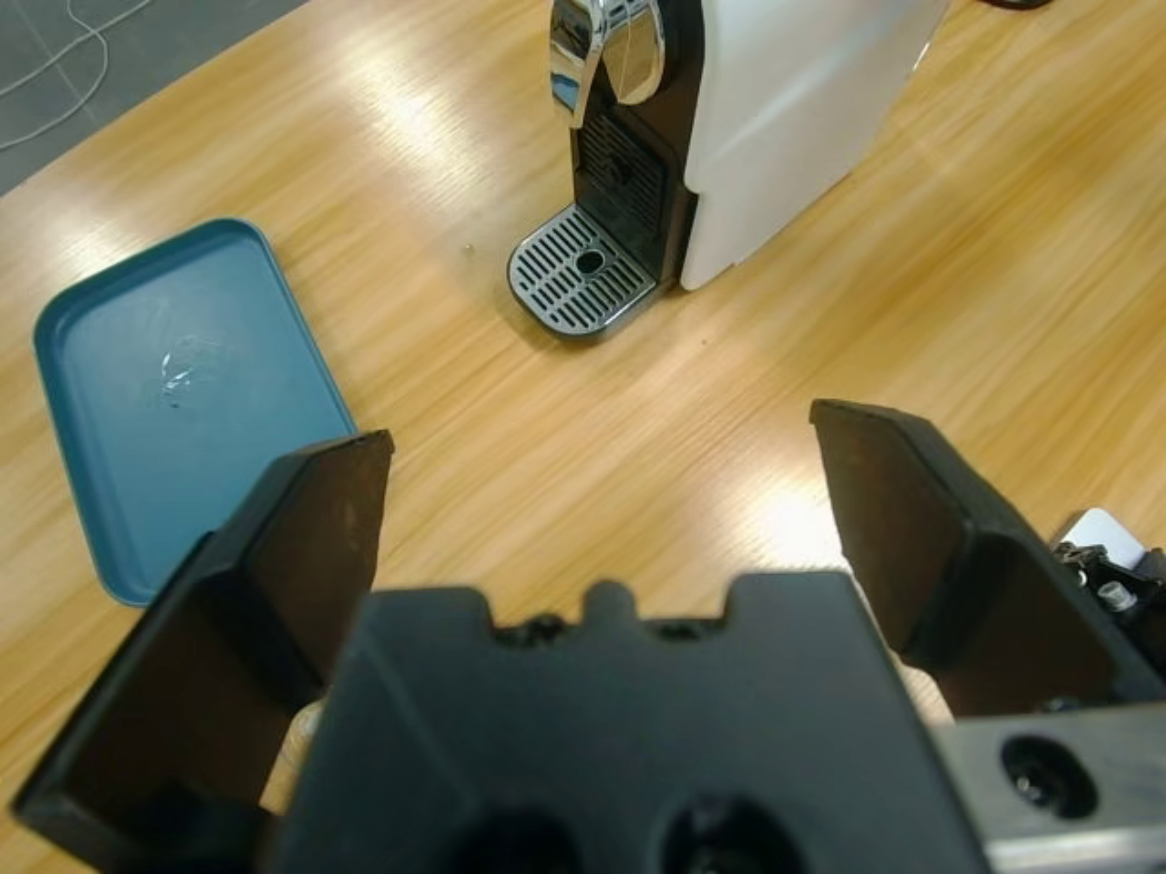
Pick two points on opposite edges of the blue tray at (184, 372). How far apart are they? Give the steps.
Real size ≈ 17.1 cm
Edge pixels: (66, 465), (314, 346)
Size in pixels = √((314 - 66)² + (465 - 346)²) = 275 px
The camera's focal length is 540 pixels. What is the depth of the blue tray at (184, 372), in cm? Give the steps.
Depth = focal length · real size / size in pixels = 540 · 17.1 / 275 = 33.6 cm
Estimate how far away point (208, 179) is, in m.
0.399
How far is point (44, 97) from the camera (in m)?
1.367
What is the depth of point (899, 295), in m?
0.376
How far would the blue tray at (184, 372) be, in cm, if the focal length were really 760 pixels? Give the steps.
Depth = focal length · real size / size in pixels = 760 · 17.1 / 275 = 47.3 cm
